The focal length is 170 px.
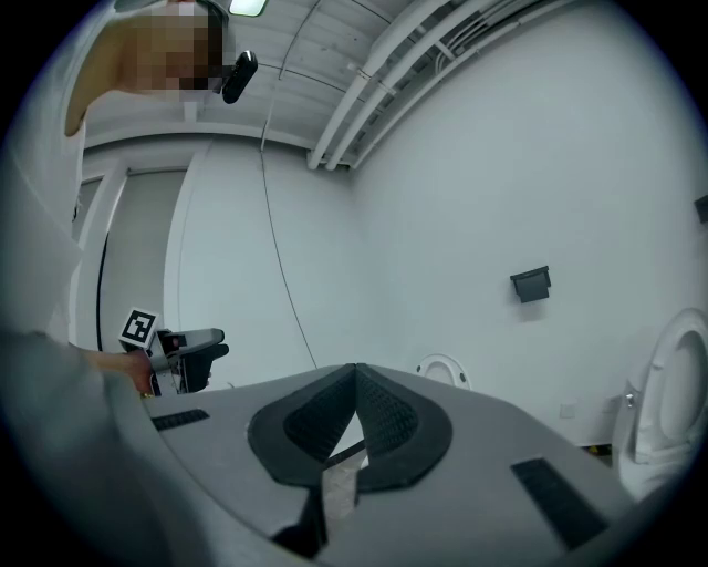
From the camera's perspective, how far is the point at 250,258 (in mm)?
1019

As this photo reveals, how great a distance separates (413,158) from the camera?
1.099 m

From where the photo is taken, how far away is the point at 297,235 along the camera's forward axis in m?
1.261

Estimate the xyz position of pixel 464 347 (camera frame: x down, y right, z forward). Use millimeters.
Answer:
(416, 678, 896)

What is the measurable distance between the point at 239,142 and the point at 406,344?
2.446 metres

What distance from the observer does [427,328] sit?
1.121 m

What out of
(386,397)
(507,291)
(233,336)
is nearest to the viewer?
(386,397)

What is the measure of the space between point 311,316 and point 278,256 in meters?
0.492

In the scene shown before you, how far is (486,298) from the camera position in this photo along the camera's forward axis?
0.791 meters

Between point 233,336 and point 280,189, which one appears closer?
point 233,336

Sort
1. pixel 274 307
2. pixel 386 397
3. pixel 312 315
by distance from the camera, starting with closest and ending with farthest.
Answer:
pixel 386 397, pixel 274 307, pixel 312 315

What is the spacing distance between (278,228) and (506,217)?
147.6 cm

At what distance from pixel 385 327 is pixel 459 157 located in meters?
1.426

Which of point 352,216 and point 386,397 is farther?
point 352,216

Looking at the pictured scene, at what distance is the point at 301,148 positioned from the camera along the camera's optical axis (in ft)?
5.139

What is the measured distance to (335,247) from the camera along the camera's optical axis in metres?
1.439

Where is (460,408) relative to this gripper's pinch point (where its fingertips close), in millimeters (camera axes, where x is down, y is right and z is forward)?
(0, 50, -54)

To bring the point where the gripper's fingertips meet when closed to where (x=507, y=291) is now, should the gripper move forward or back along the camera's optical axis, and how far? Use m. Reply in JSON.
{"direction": "forward", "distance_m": 0.587}

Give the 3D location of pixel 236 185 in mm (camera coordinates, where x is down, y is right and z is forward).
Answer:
(-764, -957, 1069)

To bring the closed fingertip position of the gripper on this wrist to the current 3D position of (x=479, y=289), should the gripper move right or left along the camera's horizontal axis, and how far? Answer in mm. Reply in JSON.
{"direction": "right", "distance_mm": 712}

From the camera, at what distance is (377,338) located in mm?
1404

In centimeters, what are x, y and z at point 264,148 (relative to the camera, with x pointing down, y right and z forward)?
(-132.5, -90.9, 130.2)

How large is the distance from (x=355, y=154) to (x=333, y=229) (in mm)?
1048

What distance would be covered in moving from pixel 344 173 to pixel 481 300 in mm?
1943

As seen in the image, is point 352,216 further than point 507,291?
Yes

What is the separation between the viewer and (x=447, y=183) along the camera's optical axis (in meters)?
0.914

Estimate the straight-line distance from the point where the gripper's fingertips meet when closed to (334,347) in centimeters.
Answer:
116.2
